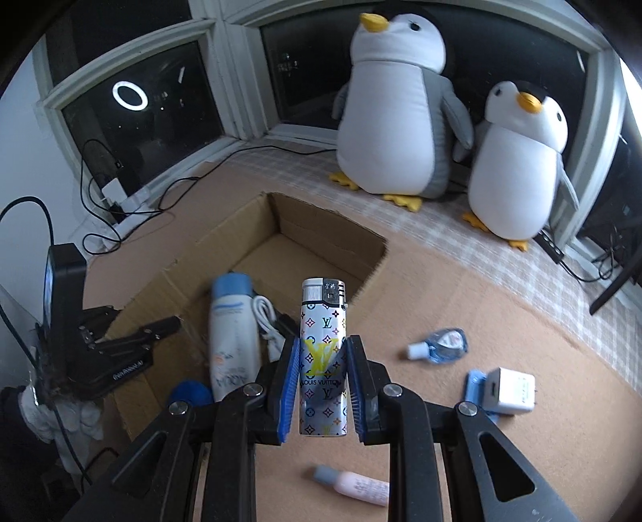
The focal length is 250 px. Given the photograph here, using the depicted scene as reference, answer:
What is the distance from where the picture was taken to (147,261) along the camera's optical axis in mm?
327

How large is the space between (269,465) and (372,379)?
15.2cm

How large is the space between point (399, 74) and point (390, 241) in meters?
0.210

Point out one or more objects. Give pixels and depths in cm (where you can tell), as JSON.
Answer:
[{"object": "white charger plug", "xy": [507, 391], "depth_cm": 14.1}, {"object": "pinkish worktop", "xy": [571, 448]}, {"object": "small clear blue bottle", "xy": [439, 345]}, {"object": "pink bottle", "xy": [355, 488], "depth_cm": 12.8}, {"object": "patterned lighter", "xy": [324, 357], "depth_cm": 11.0}]

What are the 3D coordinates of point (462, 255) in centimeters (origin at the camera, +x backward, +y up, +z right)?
(-26.5, 2.9, 17.0)

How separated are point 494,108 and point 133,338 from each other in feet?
1.462

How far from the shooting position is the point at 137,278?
30.8 centimetres

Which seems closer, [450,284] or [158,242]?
[450,284]

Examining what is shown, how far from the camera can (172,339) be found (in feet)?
0.765

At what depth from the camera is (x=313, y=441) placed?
169 mm

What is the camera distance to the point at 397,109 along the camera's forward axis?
0.766 ft

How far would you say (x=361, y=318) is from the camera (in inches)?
8.81

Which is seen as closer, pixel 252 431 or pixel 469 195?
pixel 252 431

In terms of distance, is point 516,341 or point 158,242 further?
point 158,242

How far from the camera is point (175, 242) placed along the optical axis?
343 millimetres

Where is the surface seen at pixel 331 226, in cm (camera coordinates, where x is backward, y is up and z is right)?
(-24.0, 5.2, 0.9)

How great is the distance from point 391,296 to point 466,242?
13.5cm

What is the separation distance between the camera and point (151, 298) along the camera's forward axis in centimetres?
21.3
